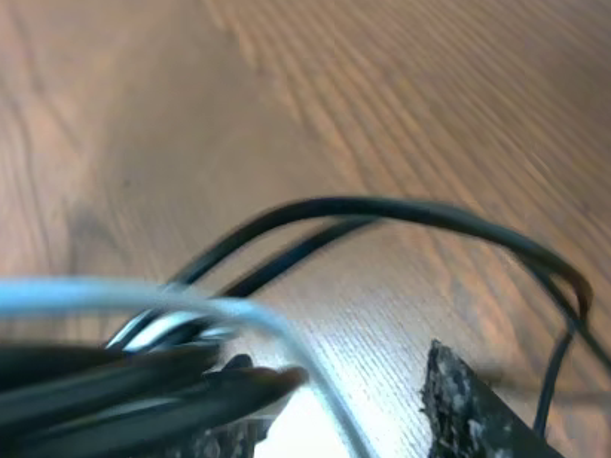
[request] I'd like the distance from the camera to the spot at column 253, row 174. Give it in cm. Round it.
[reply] 37
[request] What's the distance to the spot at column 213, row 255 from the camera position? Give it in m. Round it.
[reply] 0.36
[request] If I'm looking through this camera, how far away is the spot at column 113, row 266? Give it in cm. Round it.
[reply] 41
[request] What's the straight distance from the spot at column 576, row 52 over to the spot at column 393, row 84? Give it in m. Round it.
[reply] 0.12
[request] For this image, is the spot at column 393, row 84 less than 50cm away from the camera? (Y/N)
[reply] Y.
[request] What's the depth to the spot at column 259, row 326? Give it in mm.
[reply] 329
